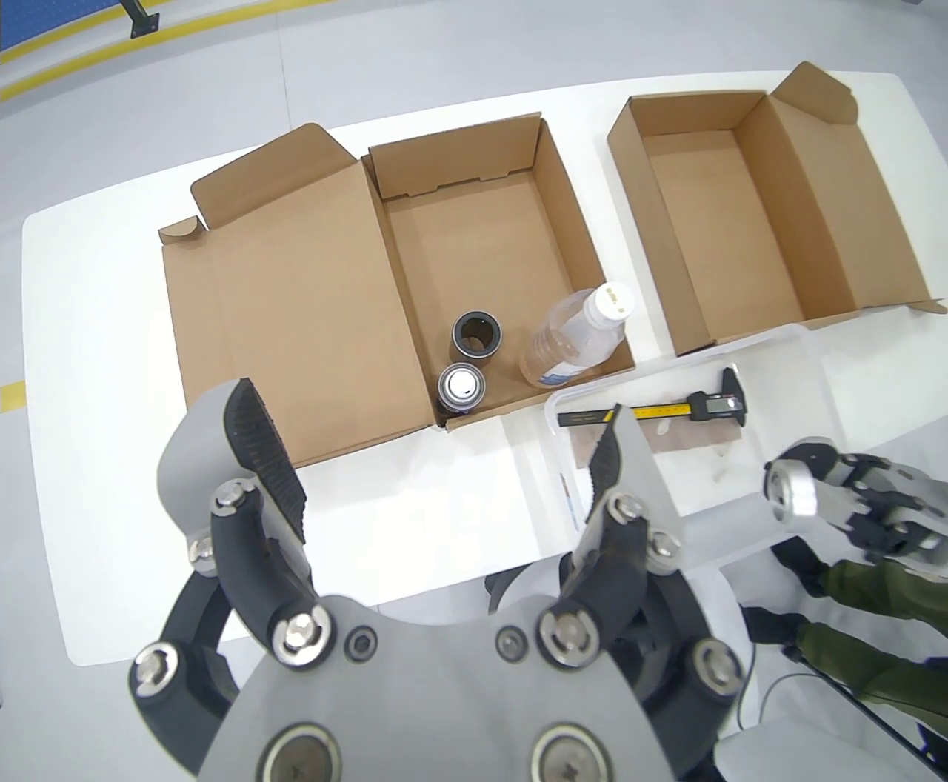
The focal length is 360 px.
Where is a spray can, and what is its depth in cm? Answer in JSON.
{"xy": [460, 384], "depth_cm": 32.0}
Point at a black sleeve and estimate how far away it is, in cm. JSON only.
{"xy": [478, 336], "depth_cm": 38.8}
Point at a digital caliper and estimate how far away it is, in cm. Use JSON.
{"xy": [667, 408], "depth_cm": 41.7}
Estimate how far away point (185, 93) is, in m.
1.35
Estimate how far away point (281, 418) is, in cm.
37.5
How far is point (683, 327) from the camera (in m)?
0.41
